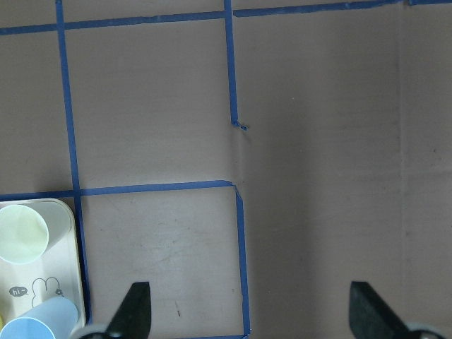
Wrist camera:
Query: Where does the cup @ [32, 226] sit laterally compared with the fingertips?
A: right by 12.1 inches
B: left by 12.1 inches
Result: B
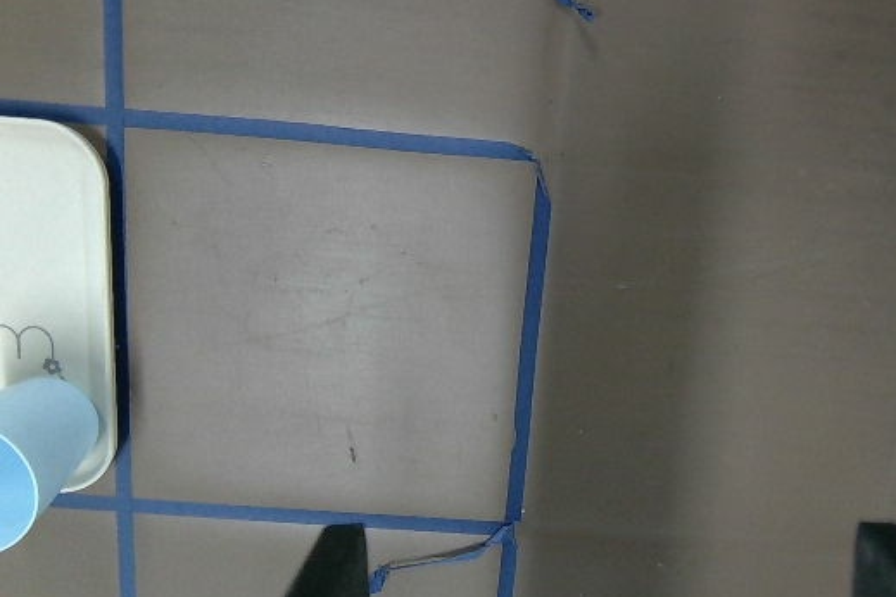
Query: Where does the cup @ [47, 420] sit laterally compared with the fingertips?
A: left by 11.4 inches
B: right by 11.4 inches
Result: A
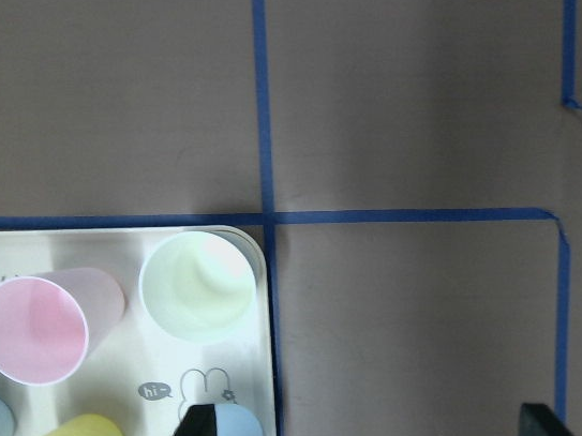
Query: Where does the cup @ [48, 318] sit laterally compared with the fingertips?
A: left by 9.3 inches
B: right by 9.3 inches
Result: A
